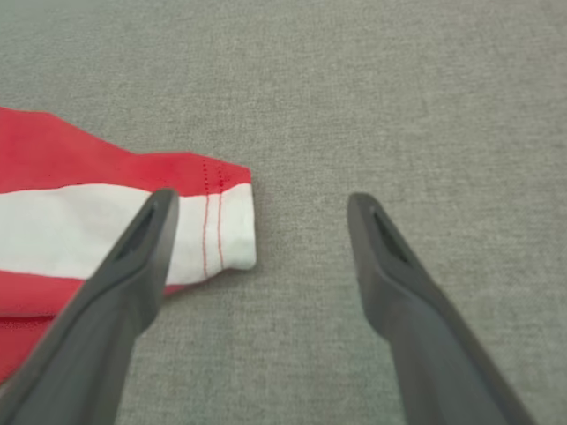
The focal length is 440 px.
range point (x=233, y=253) to point (x=180, y=334) (centimetres):
3.5
distance between point (x=421, y=75) and point (x=505, y=134) (centimetres):
4.5
point-to-point distance point (x=331, y=95)–point (x=270, y=18) (centimetres):
7.6
point (x=270, y=18) distance to camera (centimetres):
23.4
